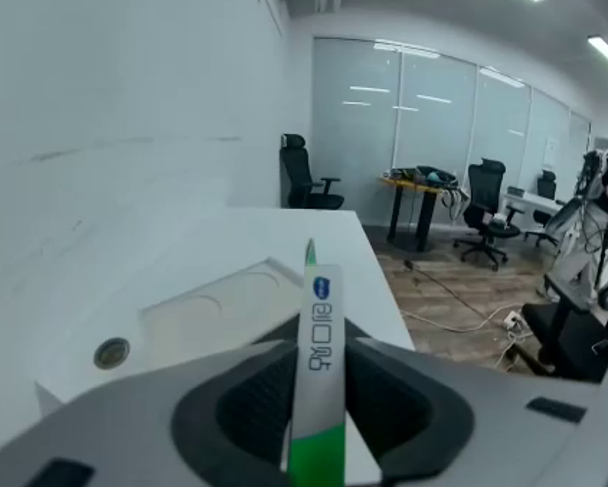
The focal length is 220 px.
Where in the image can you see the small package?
(319, 396)

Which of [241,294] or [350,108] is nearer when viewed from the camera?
[241,294]

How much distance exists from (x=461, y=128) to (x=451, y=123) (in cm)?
17.0

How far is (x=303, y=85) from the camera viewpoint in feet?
6.892

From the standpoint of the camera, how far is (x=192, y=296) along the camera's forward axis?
303 mm

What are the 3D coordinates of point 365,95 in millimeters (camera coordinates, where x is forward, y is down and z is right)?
(2171, -1730, 700)

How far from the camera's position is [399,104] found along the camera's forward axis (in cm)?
217.0

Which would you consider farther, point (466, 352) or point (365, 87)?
point (365, 87)

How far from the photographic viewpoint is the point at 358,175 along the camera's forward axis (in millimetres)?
2602

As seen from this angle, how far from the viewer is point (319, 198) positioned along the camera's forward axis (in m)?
2.394

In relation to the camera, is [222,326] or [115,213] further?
[115,213]

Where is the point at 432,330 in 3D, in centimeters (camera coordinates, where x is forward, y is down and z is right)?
(121.2, 56.9, 82.2)

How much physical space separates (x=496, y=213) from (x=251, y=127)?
8.084 feet

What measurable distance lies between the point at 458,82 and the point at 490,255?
2.163m

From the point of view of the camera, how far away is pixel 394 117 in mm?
2250

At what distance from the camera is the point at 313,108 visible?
2276 mm

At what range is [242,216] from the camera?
851 millimetres

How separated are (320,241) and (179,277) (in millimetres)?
401
